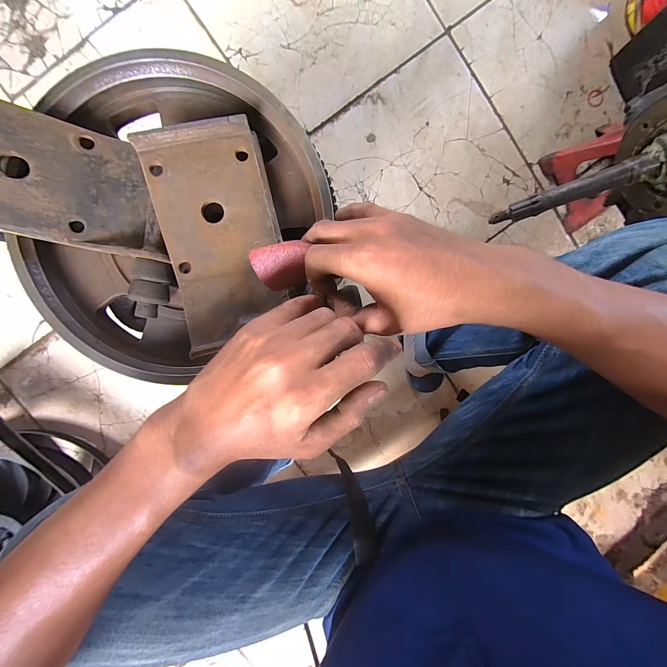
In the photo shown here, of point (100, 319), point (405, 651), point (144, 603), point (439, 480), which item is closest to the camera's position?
point (405, 651)

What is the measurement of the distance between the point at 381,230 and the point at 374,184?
0.498 meters

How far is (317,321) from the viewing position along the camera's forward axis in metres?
0.175

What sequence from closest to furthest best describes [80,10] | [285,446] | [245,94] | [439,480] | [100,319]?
1. [285,446]
2. [245,94]
3. [100,319]
4. [439,480]
5. [80,10]

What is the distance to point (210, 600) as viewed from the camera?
0.792 feet

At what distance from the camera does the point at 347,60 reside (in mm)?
570

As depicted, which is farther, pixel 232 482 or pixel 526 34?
pixel 526 34

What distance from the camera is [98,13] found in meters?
0.545

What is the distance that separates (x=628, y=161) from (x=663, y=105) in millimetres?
55

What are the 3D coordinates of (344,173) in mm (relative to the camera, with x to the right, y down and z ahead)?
(22, -338, 601)

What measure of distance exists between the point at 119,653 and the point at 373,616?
186 millimetres

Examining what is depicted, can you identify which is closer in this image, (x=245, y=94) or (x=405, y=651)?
(x=405, y=651)

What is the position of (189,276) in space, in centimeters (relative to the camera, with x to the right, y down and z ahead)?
(-13.8, -5.5, 27.4)

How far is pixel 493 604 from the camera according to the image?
20.0cm

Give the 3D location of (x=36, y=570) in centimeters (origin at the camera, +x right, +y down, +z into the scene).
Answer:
(-15.4, 12.3, 14.7)

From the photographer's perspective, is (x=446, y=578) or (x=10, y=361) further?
(x=10, y=361)

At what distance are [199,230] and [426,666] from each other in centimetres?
36.7

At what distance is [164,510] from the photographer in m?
0.163

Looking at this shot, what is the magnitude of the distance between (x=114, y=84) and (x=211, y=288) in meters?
0.207

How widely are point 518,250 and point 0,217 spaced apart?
0.406 metres

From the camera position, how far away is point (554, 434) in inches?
10.82

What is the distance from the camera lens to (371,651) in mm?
188

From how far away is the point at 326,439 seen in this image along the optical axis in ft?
0.553
